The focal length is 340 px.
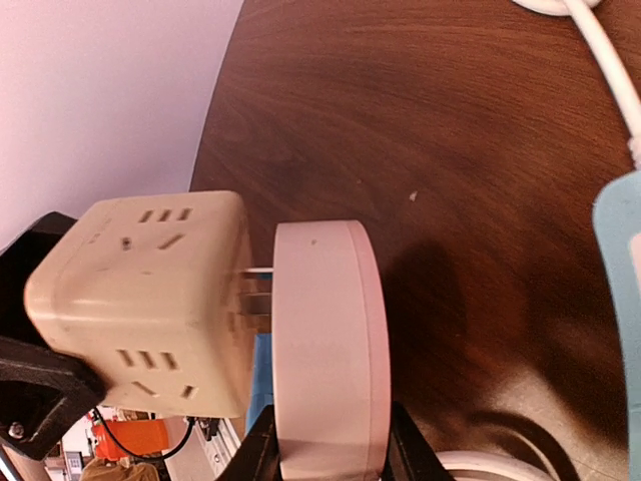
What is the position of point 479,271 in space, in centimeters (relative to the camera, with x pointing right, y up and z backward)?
(6.0, -1.3, -12.3)

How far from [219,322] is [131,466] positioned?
2.323 metres

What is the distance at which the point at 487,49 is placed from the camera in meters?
0.119

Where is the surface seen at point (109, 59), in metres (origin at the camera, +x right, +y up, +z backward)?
(-0.285, 0.236, -0.344)

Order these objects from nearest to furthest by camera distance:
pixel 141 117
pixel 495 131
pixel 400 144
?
pixel 495 131
pixel 400 144
pixel 141 117

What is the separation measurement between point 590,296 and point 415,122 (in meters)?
0.107

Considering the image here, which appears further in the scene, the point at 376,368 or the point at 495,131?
the point at 495,131

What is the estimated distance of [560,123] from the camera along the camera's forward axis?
9.7 cm

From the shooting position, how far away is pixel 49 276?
0.220 ft

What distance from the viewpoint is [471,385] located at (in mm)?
120

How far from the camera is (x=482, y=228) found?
4.85 inches

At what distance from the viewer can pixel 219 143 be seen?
1.201 ft

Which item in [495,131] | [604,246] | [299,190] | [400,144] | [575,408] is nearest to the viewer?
[604,246]

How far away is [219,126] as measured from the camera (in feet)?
1.223

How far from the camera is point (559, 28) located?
0.301 ft

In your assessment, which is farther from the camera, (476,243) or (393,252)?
(393,252)

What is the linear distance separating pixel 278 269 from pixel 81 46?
465 mm

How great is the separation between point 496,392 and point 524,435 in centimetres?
2.2

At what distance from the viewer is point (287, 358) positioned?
7.5 centimetres

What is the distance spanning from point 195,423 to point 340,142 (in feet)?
1.415

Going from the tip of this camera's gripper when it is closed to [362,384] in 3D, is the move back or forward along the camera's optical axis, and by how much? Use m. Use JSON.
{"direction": "back", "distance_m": 0.018}

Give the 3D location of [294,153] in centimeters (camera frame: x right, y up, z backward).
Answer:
(-2.1, 5.9, -23.4)

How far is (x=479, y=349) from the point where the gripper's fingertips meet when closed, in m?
0.066

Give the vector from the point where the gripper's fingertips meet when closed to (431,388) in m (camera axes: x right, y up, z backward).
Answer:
(0.045, -0.012, -0.043)

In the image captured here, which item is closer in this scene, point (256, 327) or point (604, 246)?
point (604, 246)

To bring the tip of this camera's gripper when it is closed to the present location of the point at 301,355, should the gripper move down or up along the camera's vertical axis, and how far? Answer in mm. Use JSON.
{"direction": "up", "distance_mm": 27}

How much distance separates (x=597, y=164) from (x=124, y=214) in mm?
153
